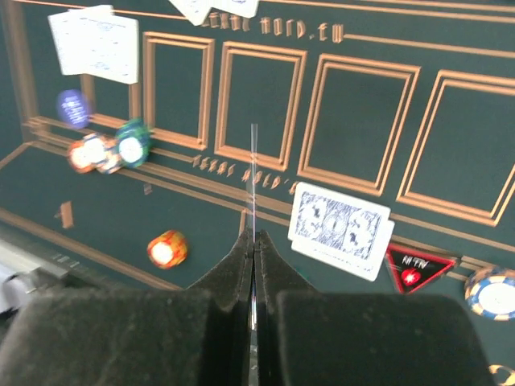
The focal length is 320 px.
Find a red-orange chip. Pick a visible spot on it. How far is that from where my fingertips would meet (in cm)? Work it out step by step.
Where the fingertips would meet: pixel (254, 238), depth ≈ 14.9 cm
Red-orange chip: pixel (166, 251), depth ≈ 38.5 cm
Forward = object depth - fingertip depth = 38.5 - 14.9 = 23.6 cm
Right of the fingertips ≈ -11.0 cm
Down from the fingertips ≈ 4.8 cm
Total distance = √(forward² + right² + down²) = √(23.6² + (-11.0)² + 4.8²) = 26.5 cm
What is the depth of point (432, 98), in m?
0.24
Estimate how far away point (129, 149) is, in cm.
35.5
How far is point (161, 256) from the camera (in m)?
0.39
